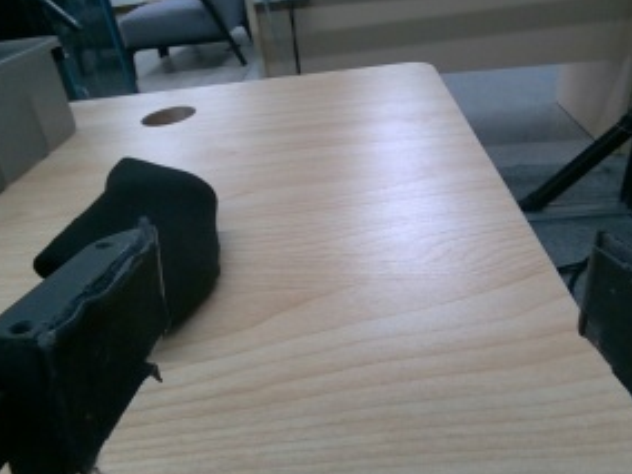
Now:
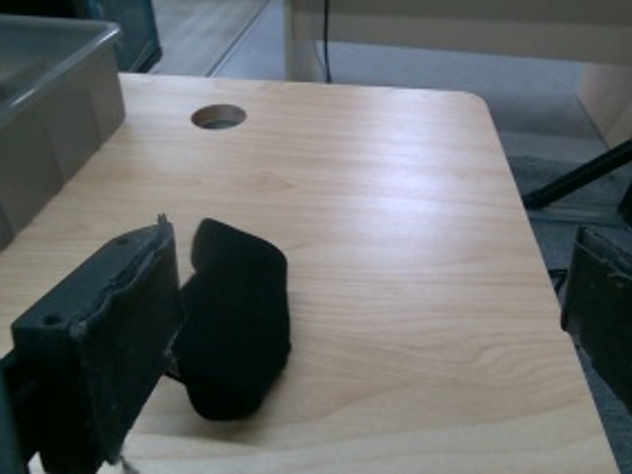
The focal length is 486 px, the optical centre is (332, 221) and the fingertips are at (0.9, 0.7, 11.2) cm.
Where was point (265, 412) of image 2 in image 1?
[188, 329]
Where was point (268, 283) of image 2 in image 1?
[191, 207]
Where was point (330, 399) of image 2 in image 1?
[262, 309]
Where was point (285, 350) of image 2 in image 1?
[214, 275]
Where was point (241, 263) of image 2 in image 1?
[158, 185]
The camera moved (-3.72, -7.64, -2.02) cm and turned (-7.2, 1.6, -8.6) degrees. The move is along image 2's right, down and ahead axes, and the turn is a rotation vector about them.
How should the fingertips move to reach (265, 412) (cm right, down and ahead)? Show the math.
Match in image 1: (188, 329)
Lens distortion: small
With the camera's turn undone = (188, 329) rotated by (7.2, -1.6, 8.6) degrees = (166, 244)
Parallax in y = 244 - 412 = -168 px
Pixels from centre = 244 - 221 = 23 px
Depth = (focal length · move down - pixels from centre · move ahead) / parallax = (486 · (-7.64) - 23 · (-2.02)) / (-168) = (-3713.04 - (-46.46)) / (-168) = -3666.58 / (-168) = 21.8 cm
Right of the camera = (x - centre x) · depth / focal length = (265 - 332) · 21.8 / 486 = -3.0 cm
Down from the camera = (y - centre y) · depth / focal length = (412 - 221) · 21.8 / 486 = 8.6 cm
Offset = (right, down, depth) - fingertips = (-3.0, 8.6, 21.8) - (0.9, 0.7, 11.2) = (-3.9, 7.9, 10.6) cm
Between the fingers? no
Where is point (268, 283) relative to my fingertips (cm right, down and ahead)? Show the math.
Match in image 1: (191, 207)
Lens distortion: small
With the camera's turn undone = (191, 207) rotated by (7.2, -1.6, 8.6) degrees = (182, 123)
Parallax in y = 123 - 283 = -160 px
Pixels from centre = 123 - 221 = -98 px
Depth = (focal length · move down - pixels from centre · move ahead) / parallax = (486 · (-7.64) - (-98) · (-2.02)) / (-160) = (-3713.04 - 197.96) / (-160) = -3911 / (-160) = 24.4 cm
Right of the camera = (x - centre x) · depth / focal length = (268 - 332) · 24.4 / 486 = -3.2 cm
Down from the camera = (y - centre y) · depth / focal length = (283 - 221) · 24.4 / 486 = 3.1 cm
Offset = (right, down, depth) - fingertips = (-3.2, 3.1, 24.4) - (0.9, 0.7, 11.2) = (-4.1, 2.4, 13.2) cm
Between the fingers? no
